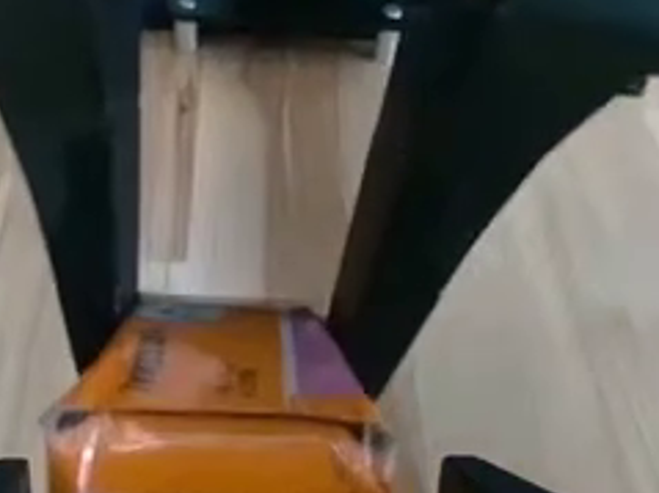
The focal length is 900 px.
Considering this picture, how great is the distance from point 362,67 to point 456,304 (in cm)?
17.1

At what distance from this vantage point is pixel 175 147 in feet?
1.40

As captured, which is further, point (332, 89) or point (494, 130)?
point (332, 89)

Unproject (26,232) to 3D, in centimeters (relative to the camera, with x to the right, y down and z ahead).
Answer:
(-13.0, -0.7, 37.1)

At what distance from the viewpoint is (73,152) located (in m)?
0.12

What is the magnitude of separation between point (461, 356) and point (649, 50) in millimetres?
252

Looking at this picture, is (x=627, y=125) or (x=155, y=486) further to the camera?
(x=627, y=125)

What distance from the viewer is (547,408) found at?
34.0 centimetres

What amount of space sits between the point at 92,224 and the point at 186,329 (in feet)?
0.07

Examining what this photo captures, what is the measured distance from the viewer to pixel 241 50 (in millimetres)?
492

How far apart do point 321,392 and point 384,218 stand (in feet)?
0.09

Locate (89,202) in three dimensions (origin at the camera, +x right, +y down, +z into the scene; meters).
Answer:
(-0.033, -0.006, 0.122)

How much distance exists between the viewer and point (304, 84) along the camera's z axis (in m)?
0.48

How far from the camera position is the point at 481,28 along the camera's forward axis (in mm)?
111

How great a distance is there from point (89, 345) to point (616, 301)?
0.976 feet

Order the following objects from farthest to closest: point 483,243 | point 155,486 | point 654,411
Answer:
point 483,243 > point 654,411 > point 155,486

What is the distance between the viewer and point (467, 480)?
0.328ft

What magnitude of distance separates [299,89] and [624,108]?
163 mm

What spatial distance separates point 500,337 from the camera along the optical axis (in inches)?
14.33

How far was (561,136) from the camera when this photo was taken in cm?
12.0

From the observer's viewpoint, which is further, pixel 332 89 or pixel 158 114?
pixel 332 89

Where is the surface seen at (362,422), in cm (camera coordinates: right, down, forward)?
(0.4, 2.1, 10.6)

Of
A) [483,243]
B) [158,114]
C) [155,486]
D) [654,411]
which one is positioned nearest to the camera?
[155,486]
